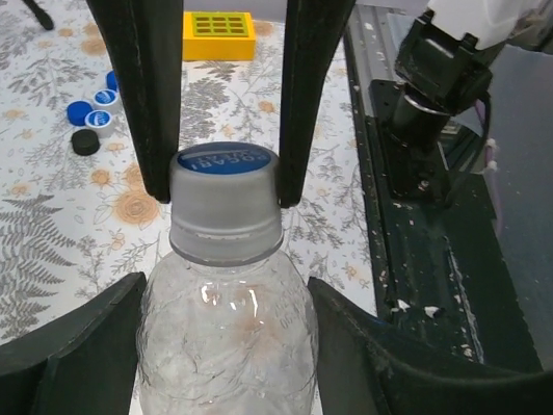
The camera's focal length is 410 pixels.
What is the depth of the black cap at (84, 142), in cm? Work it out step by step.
True size ≈ 3.0 cm
Opposite edges: (71, 142), (99, 142)
Size in pixels = 99 - 71 = 28 px
Depth = focal length * true size / size in pixels = 410 * 3.0 / 28 = 43.9 cm
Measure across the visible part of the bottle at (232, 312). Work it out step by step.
True size ≈ 5.2 cm
Opposite edges: (142, 312), (314, 312)
Size in pixels = 314 - 142 = 172 px
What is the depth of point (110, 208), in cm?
40.6
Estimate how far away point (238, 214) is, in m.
0.097
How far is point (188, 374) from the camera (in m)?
0.115
